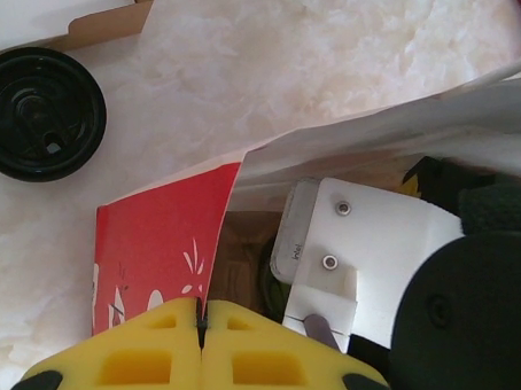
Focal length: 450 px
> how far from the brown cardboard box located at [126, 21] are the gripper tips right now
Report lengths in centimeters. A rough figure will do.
About 28 centimeters.
